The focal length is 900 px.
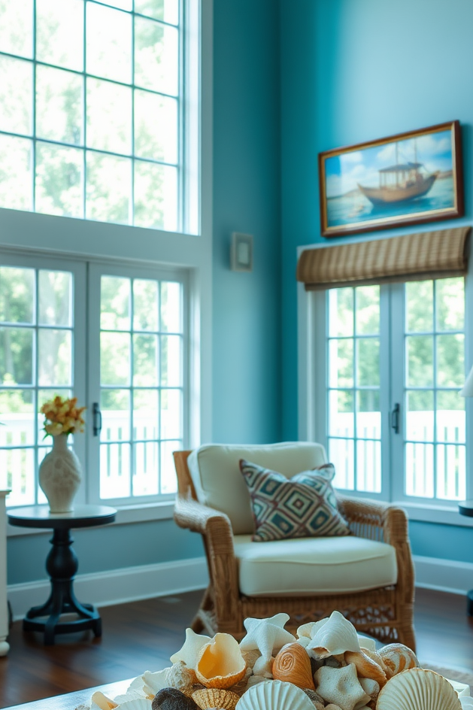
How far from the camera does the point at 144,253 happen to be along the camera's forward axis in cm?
503

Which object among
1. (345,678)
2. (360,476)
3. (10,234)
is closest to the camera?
(345,678)

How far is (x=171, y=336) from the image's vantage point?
529 cm

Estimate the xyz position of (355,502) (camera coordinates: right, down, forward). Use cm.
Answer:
(50, 63, 375)

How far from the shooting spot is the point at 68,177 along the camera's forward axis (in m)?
4.89

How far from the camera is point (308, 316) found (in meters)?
5.65

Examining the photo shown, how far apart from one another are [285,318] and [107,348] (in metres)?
1.33

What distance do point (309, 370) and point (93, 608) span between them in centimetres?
214

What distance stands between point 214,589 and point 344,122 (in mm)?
3223

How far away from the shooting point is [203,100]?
5364 mm

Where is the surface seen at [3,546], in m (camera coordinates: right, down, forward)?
(-0.98, 0.80, 3.78)

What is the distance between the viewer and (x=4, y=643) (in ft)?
12.2

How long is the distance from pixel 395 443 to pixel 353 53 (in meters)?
2.34

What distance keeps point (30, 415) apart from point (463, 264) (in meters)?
2.39

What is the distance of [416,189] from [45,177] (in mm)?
2019

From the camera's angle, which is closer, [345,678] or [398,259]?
[345,678]

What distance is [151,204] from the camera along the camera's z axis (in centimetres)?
525

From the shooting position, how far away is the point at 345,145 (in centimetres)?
542

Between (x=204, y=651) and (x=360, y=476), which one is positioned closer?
(x=204, y=651)

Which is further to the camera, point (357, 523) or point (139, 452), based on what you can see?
point (139, 452)

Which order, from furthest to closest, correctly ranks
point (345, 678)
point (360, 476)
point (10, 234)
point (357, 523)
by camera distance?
1. point (360, 476)
2. point (10, 234)
3. point (357, 523)
4. point (345, 678)

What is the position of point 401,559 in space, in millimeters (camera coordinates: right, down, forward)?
(634, 789, 3397)

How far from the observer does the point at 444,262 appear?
4788mm
